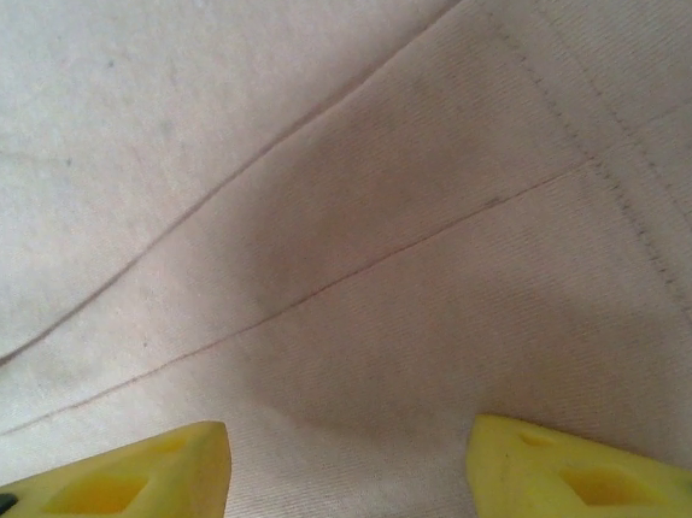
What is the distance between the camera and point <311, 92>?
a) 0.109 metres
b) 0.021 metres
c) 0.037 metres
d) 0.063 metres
a
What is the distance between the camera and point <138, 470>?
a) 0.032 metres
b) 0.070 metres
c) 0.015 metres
b
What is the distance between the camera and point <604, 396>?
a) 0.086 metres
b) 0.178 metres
a
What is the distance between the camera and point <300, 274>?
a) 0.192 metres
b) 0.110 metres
b
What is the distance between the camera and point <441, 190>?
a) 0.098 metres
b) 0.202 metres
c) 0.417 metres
a
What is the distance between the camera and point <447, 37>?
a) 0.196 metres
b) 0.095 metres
b
